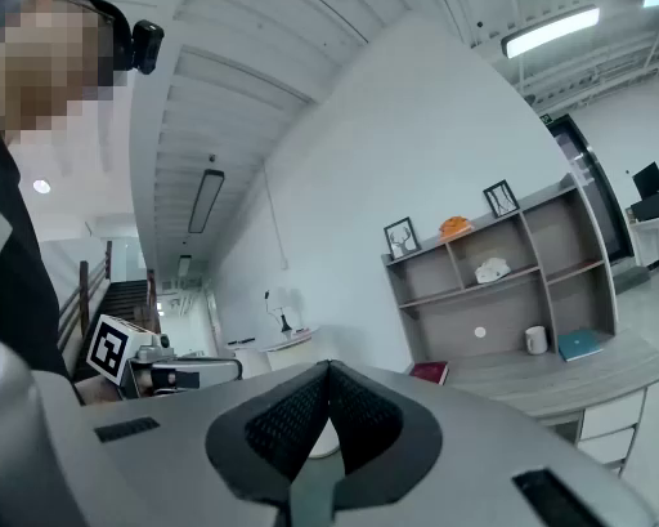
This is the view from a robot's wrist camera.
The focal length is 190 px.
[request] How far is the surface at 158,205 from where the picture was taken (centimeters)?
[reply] Estimated at 187.1 cm.
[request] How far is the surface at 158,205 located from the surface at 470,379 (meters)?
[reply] 3.138 m
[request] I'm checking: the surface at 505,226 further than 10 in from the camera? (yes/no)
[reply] Yes.
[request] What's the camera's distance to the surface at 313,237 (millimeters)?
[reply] 1462 mm, roughly.
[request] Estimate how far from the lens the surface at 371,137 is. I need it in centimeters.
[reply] Roughly 106.7 cm from the viewpoint.
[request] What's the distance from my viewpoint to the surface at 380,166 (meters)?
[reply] I'd estimate 1.045 m.
